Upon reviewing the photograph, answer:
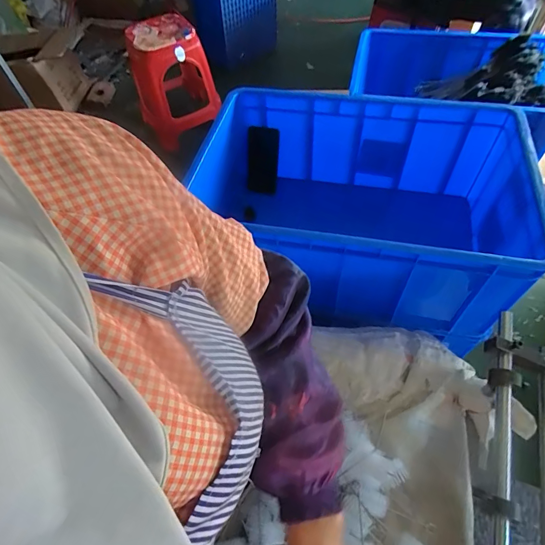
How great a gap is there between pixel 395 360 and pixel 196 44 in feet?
5.713

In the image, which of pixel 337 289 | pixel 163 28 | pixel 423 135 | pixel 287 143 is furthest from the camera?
pixel 163 28

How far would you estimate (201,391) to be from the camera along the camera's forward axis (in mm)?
231

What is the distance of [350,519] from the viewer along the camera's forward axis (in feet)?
1.414

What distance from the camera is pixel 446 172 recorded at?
898mm

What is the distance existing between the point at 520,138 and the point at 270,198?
1.938 ft

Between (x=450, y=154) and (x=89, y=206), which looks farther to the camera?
(x=450, y=154)

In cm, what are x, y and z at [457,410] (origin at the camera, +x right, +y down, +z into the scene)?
(25.6, 19.1, 51.3)

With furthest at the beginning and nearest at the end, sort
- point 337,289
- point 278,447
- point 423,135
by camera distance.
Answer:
point 423,135
point 337,289
point 278,447

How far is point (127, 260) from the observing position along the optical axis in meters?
0.220

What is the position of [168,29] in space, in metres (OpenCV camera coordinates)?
(-0.485, -1.138, 1.739)

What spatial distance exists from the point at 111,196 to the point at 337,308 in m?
0.600

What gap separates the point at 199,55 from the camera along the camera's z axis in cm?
175.1

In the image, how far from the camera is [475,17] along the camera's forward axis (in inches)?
57.08

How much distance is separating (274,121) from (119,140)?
0.734m

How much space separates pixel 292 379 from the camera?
33.9 centimetres

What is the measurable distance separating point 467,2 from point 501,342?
59.58 inches

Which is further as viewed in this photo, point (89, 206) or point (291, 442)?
point (291, 442)

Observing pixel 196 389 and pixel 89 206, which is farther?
pixel 196 389

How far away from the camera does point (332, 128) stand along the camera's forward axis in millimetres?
874

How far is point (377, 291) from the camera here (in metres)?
0.676

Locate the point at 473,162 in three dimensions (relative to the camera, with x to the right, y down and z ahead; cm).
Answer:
(46.2, -25.1, 85.2)

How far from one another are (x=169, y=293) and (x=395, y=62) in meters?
1.574
